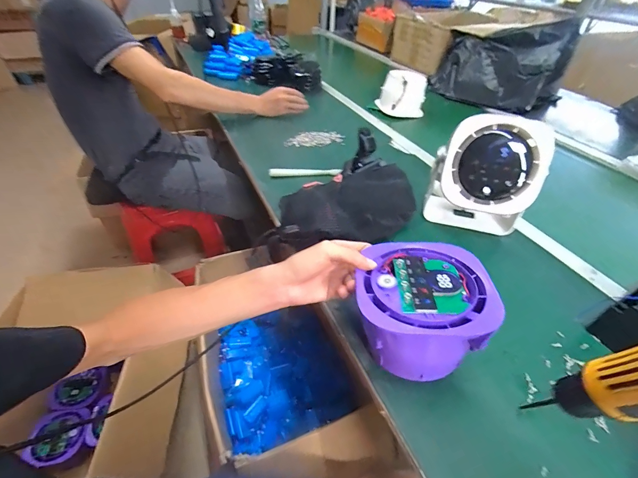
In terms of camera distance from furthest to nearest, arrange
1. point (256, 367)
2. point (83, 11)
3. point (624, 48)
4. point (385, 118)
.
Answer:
point (624, 48) → point (385, 118) → point (256, 367) → point (83, 11)

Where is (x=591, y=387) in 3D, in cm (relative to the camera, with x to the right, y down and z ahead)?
(16.4, 8.9, 18.8)

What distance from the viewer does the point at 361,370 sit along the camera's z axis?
14.83 inches

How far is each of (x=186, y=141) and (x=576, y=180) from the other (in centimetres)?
111.0

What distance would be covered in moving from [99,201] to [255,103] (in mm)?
589

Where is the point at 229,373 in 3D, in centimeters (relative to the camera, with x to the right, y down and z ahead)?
(-25.7, 38.5, 89.2)

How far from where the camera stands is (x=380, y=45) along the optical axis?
1.45m

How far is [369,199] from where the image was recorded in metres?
0.53

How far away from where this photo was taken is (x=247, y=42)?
1.19m

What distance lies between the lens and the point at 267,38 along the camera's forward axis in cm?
131.7

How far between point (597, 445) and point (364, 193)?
1.337ft

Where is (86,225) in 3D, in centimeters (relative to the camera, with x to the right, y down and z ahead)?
(-128.4, -7.5, 172.0)

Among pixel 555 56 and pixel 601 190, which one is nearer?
pixel 601 190

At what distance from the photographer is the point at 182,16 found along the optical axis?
1.67 metres

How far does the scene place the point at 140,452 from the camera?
0.62m

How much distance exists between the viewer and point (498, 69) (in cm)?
106.3

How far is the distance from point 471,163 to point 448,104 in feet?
2.25

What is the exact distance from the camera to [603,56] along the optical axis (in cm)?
133.3

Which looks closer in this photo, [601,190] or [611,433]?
[611,433]

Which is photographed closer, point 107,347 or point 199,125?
point 107,347

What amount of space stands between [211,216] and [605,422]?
140.5cm

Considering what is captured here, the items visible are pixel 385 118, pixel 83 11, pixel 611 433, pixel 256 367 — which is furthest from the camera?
pixel 385 118

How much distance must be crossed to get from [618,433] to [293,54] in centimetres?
123.7
